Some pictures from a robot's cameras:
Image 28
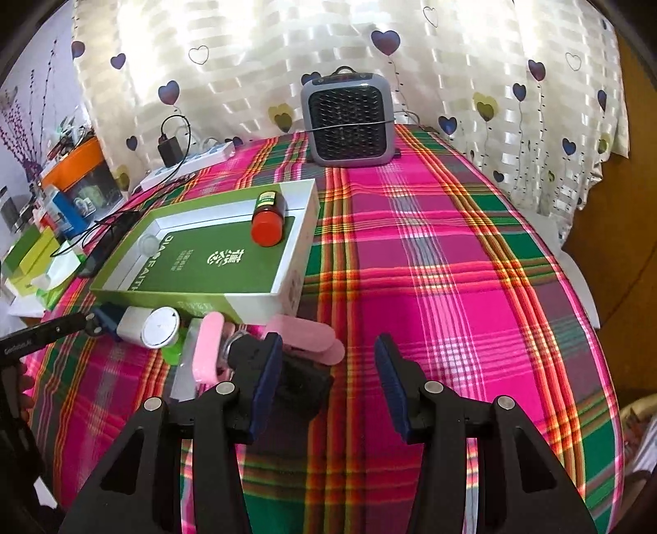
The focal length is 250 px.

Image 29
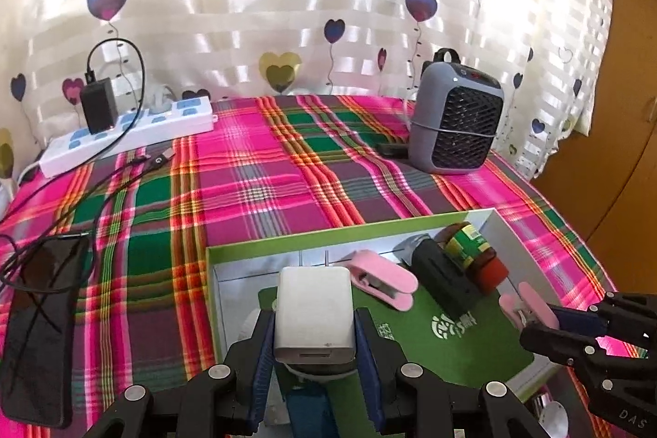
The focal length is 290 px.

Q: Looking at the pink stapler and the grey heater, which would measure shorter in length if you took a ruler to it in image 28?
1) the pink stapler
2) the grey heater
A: 1)
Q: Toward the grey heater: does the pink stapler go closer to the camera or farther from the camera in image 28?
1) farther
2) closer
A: 1)
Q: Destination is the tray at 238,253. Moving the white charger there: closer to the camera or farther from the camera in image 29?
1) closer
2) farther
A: 2)
